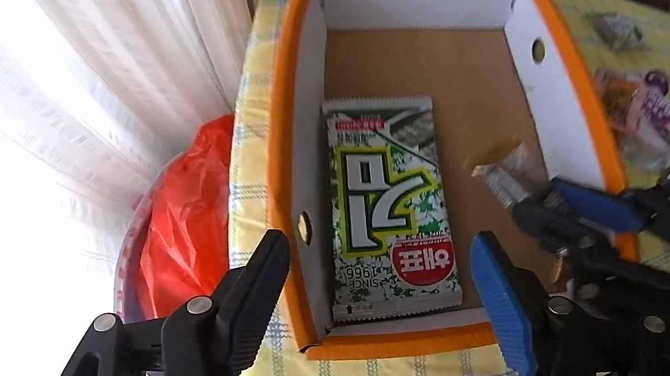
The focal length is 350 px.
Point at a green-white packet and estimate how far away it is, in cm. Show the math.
Location: (395, 261)
Opposite edges: (332, 211), (443, 200)
Size in the image = sqrt((443 - 332)**2 + (211 - 200)**2) = 112 px
Physical size ~ 6.8 cm
Depth = focal length * physical size / size in the image = 350 * 6.8 / 112 = 21.2 cm
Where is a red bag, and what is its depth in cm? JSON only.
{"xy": [186, 246], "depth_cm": 30.0}
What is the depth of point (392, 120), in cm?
23.4
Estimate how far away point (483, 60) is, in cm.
27.5
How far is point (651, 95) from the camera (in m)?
0.26
